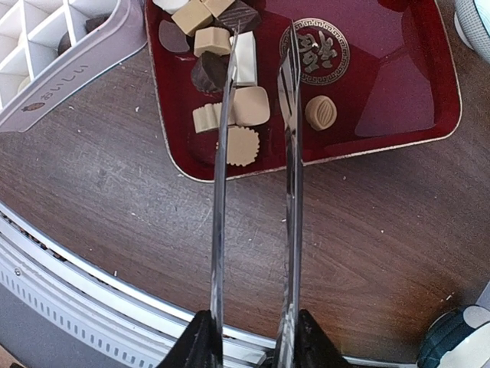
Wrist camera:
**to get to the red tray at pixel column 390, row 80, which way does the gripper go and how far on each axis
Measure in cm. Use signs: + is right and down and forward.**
(11.3, -9.1, 13.5)

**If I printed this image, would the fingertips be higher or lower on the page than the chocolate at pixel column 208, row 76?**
lower

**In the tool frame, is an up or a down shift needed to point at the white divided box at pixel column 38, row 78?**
up

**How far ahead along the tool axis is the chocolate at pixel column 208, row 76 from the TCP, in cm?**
10.8

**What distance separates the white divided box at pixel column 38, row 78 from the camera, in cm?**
13.0

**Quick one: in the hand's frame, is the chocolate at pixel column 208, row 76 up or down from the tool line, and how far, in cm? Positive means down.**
-8.6

